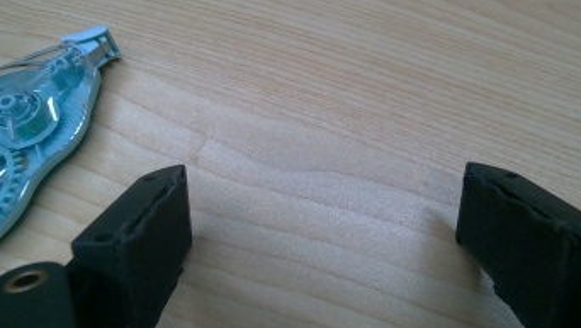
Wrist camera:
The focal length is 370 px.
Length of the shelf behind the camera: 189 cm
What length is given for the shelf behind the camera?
The shelf's length is given as 189 cm.

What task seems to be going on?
Possibly reaching for a small item

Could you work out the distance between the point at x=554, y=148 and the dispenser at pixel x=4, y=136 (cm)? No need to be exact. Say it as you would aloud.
seventeen centimetres

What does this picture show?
Two black gripper fingers are held open over a light wood-grain surface, with a translucent blue correction tape dispenser partly in view at the upper left.

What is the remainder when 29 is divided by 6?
The remainder is 5.

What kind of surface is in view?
A light wood-grain surface

